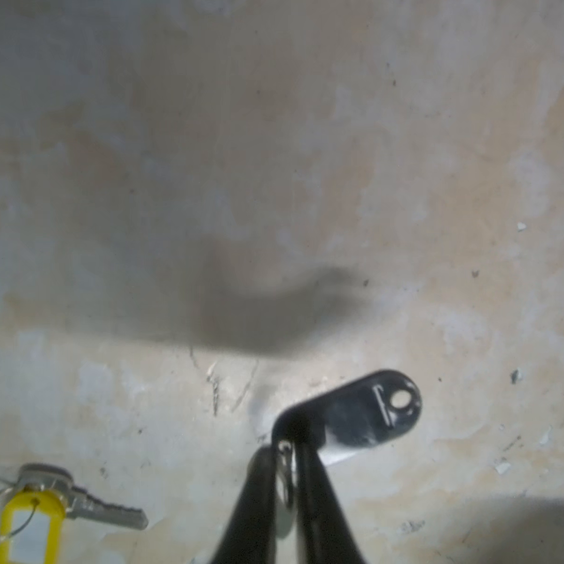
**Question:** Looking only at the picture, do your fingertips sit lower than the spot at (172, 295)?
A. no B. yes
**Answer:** B

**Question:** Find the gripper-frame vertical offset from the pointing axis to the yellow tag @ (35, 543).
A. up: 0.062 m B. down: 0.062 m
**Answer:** B

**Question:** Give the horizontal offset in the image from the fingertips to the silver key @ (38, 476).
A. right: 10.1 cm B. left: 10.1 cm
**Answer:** B

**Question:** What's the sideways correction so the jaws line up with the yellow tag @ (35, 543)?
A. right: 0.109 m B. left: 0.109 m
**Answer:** B

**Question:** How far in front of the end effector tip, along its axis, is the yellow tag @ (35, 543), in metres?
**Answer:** 0.009 m.

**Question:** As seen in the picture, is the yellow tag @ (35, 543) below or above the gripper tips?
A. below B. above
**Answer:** A

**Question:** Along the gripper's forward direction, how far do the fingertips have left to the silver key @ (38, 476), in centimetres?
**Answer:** 1.6 cm.

